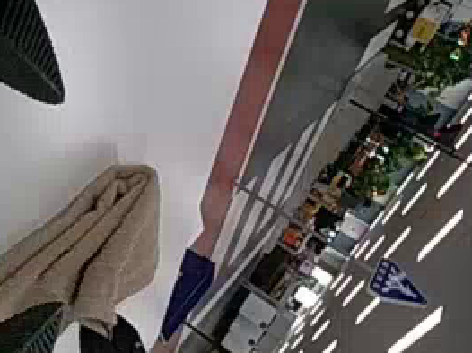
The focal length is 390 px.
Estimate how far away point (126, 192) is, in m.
0.40
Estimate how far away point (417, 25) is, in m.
7.30
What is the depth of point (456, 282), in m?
4.96
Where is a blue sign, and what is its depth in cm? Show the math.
Position in the image: (392, 287)
Edge pixels: (374, 274), (426, 300)
Apparent size = √((426 - 374)² + (300 - 274)²) = 58 px
Real size ≈ 46.7 cm
Depth = focal length × real size / apparent size = 390 × 46.7 / 58 = 314.0 cm
